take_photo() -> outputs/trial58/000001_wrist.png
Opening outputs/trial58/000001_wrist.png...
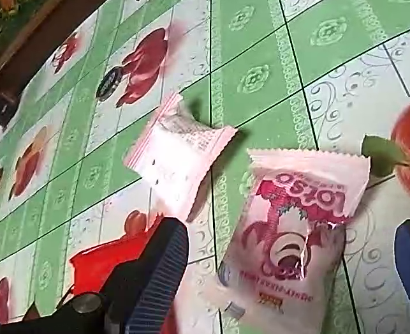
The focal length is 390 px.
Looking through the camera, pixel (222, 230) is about 18 cm away.
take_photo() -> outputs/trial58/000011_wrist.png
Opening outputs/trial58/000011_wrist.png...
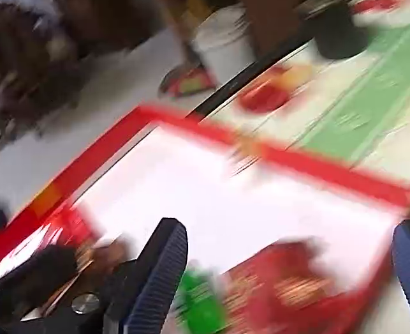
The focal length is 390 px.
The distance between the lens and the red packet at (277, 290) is 17 cm.
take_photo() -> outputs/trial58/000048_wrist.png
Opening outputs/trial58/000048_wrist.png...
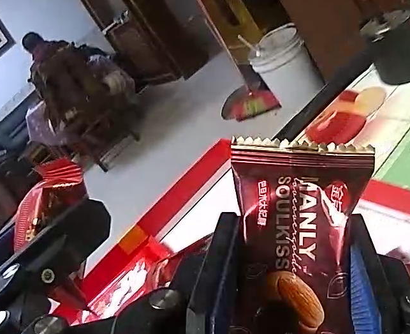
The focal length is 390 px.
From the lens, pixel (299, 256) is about 11 cm away.
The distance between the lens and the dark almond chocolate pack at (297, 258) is 11 cm.
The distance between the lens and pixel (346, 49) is 156 cm.
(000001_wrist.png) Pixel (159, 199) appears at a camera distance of 23 cm.
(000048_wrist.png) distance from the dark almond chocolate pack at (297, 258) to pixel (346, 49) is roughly 165 cm
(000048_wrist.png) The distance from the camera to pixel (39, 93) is 283 cm.
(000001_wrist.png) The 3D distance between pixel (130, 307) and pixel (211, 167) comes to 13 cm.
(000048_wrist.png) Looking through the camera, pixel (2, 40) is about 434 cm away.
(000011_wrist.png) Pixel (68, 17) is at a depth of 415 cm.
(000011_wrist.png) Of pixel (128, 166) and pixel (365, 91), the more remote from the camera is pixel (128, 166).
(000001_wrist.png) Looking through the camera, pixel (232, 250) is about 14 cm away.
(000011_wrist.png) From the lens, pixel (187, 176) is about 30 cm away.
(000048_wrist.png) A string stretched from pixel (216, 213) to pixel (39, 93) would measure 288 cm.
